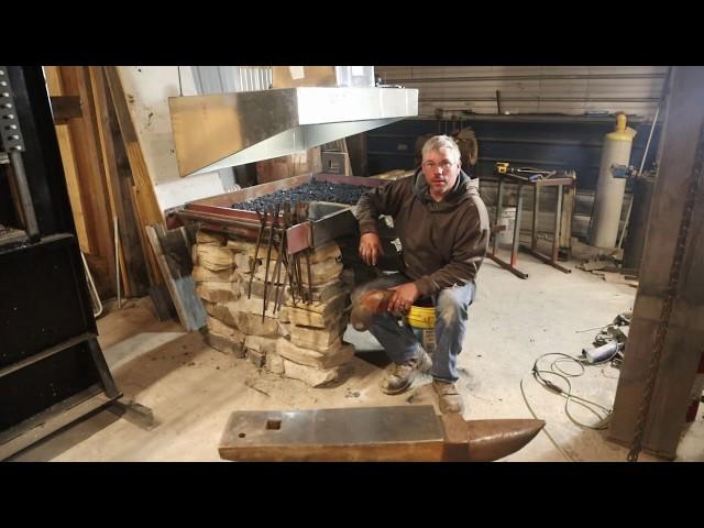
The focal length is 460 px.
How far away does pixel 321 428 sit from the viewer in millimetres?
1876

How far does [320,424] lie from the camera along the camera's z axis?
191 cm

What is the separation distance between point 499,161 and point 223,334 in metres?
4.00

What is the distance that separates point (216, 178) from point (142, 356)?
5.14 ft

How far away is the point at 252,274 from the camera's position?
3.08 metres

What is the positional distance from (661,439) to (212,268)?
2856mm

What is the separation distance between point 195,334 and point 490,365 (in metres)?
2.30

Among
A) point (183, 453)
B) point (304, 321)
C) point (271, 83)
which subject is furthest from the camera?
point (271, 83)

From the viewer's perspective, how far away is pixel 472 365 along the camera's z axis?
10.6 feet

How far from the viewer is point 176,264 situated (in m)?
3.70

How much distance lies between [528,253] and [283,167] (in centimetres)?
307

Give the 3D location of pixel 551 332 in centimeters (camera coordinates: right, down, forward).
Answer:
(158, 54, 363)

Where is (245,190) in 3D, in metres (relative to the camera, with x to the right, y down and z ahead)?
(-0.84, -0.58, 3.62)

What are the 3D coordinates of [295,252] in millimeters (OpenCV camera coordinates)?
(-334, -68, 2705)

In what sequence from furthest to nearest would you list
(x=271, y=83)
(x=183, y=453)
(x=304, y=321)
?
(x=271, y=83) > (x=304, y=321) > (x=183, y=453)

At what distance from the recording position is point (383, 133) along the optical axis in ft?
20.9

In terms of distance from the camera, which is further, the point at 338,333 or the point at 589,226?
the point at 589,226

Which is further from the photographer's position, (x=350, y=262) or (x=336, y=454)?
(x=350, y=262)

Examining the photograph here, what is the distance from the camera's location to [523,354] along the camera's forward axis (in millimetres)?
3338

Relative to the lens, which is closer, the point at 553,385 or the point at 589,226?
the point at 553,385

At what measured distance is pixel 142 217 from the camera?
382 centimetres

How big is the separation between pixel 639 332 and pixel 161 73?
362 centimetres

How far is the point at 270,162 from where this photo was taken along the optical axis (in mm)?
4348
